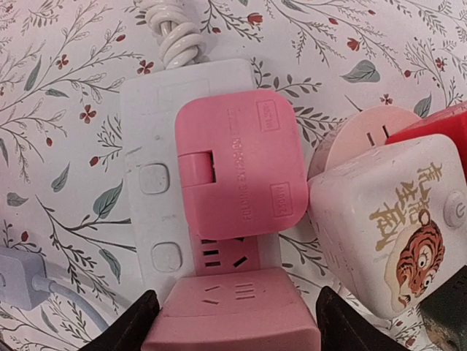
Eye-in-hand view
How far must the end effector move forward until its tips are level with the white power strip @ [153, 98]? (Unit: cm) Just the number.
6.9
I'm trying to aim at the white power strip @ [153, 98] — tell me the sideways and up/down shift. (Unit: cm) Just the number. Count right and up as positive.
-4.5, 7.2
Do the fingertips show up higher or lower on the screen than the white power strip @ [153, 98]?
lower
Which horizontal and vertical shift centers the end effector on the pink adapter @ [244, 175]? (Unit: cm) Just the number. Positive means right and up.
0.3, 4.2
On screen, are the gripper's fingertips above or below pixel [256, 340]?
above
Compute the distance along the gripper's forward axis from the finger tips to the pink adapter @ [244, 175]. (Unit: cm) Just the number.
3.4
